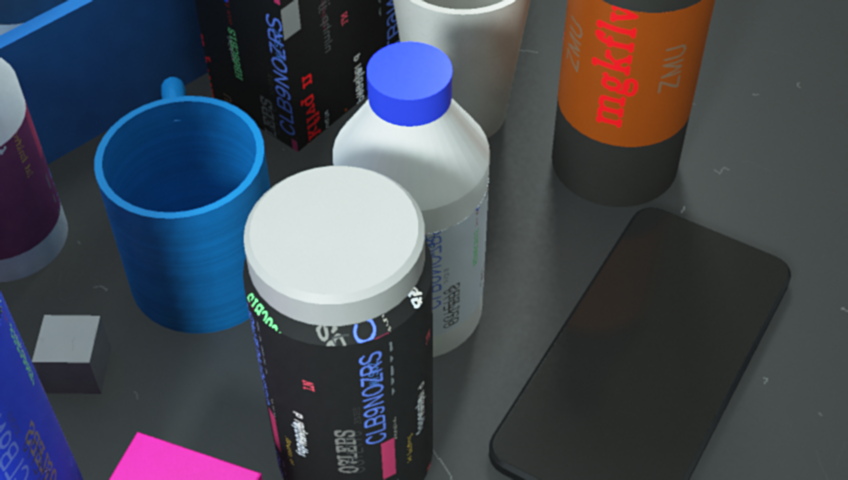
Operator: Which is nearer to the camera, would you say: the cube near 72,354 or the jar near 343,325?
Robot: The jar
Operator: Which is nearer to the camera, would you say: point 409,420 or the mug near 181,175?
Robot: Point 409,420
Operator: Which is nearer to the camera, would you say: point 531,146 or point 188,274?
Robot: Point 188,274
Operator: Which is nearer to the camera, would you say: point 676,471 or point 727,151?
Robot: Point 676,471
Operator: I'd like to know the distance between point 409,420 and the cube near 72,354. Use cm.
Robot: 15.0cm
